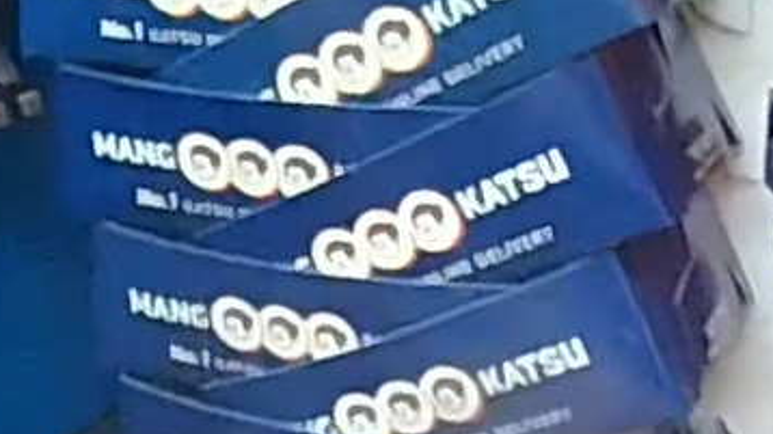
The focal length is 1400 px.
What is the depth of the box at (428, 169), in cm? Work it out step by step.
Edge pixels: (67, 190), (721, 139)
Actual size ≈ 24.0 cm
Size in pixels = √((721 − 67)² + (190 − 139)²) = 656 px
Distance from the camera = focal length × actual size / size in pixels = 1400 × 24.0 / 656 = 51.2 cm
